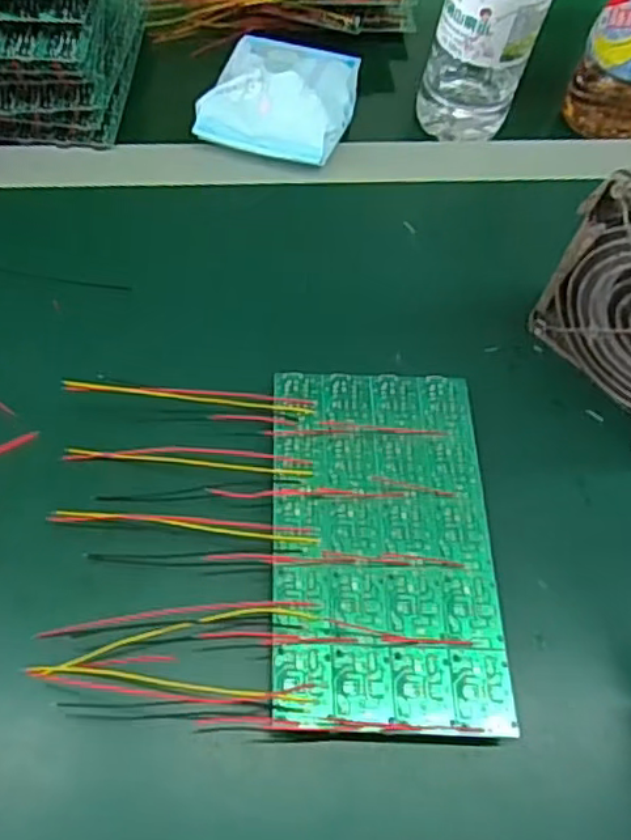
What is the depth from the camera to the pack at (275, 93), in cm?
52.7
